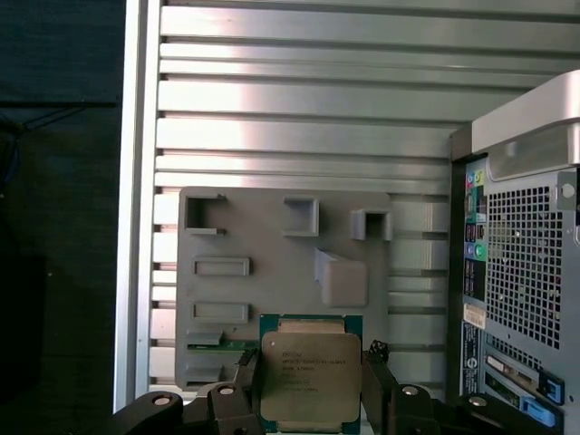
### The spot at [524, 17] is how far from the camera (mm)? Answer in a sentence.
The camera sees the spot at [524, 17] at a depth of 378 mm.

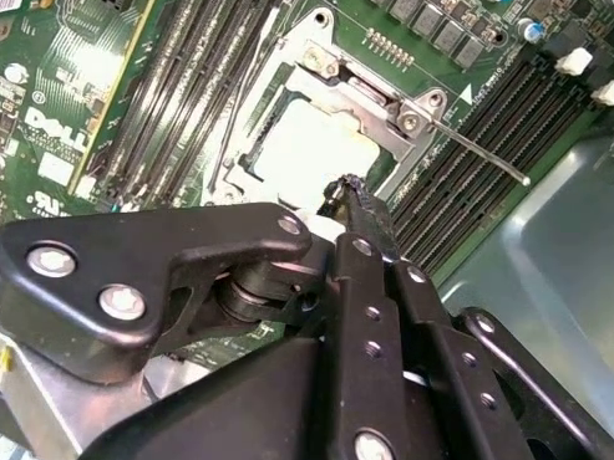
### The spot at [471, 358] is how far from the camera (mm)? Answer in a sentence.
The camera sees the spot at [471, 358] at a depth of 96 mm.

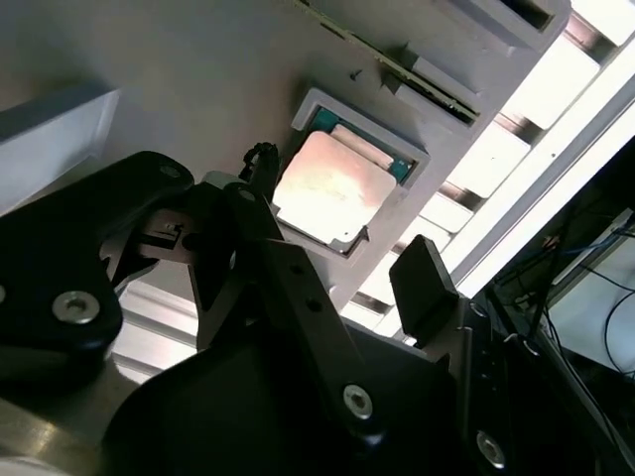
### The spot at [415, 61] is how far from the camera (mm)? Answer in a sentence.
The camera sees the spot at [415, 61] at a depth of 135 mm.

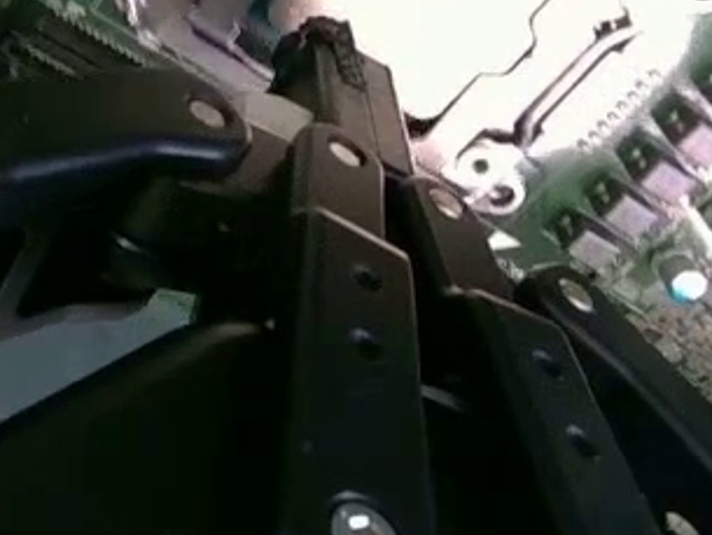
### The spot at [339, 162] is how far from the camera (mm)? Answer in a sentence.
The camera sees the spot at [339, 162] at a depth of 119 mm.

